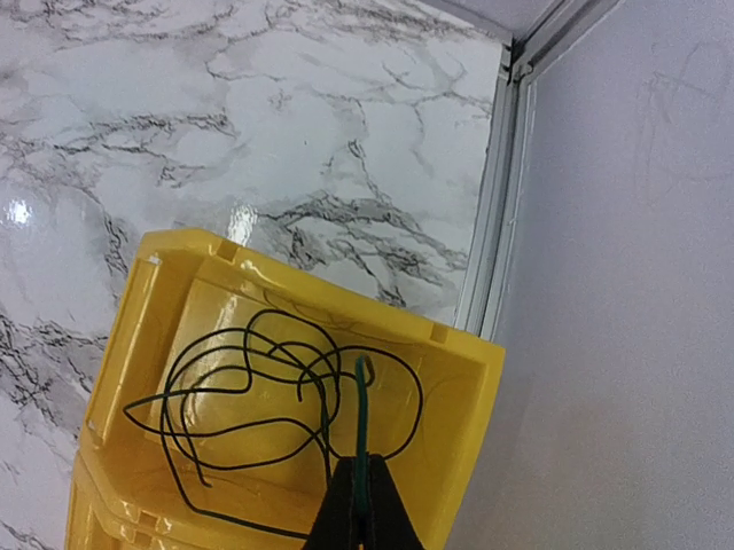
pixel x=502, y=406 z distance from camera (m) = 0.248
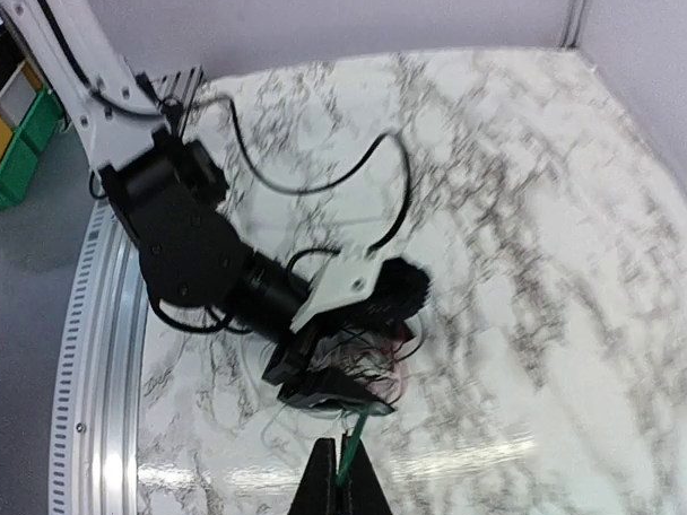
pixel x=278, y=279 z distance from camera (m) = 0.276
